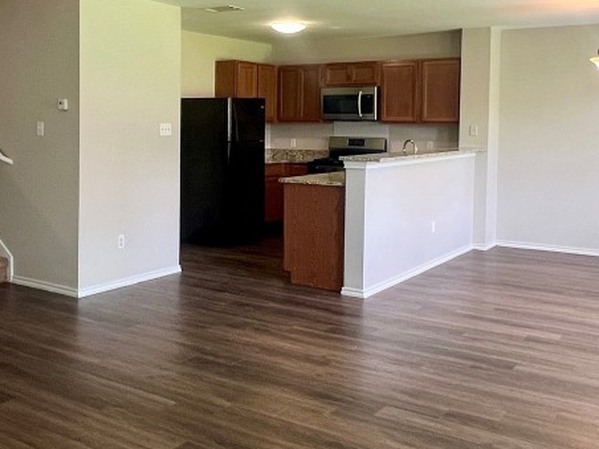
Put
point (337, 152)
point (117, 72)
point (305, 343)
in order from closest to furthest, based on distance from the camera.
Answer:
point (305, 343)
point (117, 72)
point (337, 152)

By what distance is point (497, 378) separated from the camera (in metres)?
4.12

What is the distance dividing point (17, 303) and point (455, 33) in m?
5.65

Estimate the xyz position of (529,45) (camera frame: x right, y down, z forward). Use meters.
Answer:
(2.49, -1.98, 7.89)

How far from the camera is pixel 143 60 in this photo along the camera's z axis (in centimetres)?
589

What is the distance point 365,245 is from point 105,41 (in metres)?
2.65

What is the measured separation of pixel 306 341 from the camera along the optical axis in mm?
4657

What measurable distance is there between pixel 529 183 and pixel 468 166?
2.48 ft

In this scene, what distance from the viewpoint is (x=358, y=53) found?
9012mm

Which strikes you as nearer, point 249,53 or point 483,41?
point 483,41

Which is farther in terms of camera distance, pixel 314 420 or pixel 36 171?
pixel 36 171

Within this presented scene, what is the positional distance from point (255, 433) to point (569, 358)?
2.19 metres

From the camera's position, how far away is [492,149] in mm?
8052

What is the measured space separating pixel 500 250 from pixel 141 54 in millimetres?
4488

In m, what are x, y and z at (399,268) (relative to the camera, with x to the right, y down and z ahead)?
(0.85, 0.36, 6.39)

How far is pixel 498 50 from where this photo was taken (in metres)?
7.96

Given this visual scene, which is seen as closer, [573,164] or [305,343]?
[305,343]

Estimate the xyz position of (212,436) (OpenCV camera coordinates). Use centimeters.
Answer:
(-40, 94, 323)

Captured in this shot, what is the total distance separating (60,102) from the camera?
5380 mm

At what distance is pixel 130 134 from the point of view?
19.0ft

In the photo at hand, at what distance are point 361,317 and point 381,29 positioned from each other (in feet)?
13.1

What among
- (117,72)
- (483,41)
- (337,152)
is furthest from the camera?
(337,152)

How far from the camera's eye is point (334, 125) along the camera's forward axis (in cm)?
936
